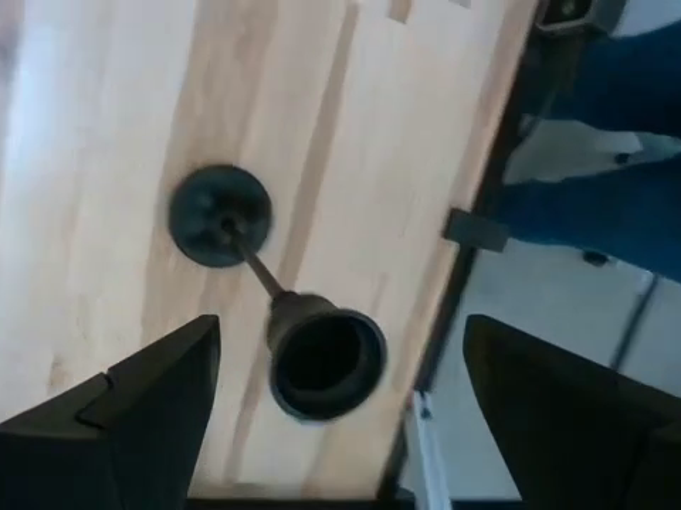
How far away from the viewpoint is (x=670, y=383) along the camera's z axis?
168.0cm

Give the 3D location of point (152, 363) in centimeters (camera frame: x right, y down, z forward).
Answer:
(-3.2, 1.9, 7.6)

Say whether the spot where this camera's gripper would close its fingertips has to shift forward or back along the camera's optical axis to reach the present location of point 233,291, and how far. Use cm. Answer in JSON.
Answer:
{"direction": "forward", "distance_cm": 18.9}

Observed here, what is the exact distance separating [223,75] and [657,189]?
0.608 metres

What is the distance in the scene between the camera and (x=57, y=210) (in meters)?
0.253

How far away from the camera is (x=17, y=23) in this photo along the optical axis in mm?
231

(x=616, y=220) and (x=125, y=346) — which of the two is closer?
(x=125, y=346)

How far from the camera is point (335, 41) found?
297 mm

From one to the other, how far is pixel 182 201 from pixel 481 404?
22.2 centimetres

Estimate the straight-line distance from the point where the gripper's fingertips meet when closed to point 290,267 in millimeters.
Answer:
205

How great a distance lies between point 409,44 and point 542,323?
4.341 feet

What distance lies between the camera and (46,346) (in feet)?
0.857

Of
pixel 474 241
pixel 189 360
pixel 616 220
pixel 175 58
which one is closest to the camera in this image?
pixel 189 360

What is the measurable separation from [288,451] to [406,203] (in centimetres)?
20.1

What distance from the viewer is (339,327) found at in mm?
122

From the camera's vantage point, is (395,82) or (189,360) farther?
(395,82)

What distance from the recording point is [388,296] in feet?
1.127

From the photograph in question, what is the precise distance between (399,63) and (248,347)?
0.219 metres

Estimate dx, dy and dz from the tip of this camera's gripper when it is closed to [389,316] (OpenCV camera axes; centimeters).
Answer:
(3.5, 2.6, 23.7)

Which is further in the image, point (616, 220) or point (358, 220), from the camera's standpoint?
point (616, 220)

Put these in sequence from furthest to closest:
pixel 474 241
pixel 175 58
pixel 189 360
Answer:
pixel 474 241 → pixel 175 58 → pixel 189 360

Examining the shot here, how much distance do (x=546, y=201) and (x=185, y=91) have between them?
73.3 centimetres

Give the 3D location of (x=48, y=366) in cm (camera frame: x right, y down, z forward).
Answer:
(-17.7, 6.8, 26.3)

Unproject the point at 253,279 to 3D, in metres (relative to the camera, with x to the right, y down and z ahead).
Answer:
(-0.058, 0.017, 0.302)

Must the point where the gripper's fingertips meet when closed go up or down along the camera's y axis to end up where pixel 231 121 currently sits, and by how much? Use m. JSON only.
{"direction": "up", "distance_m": 0.103}

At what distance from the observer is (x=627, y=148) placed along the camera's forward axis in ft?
4.410

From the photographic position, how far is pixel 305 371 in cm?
12.1
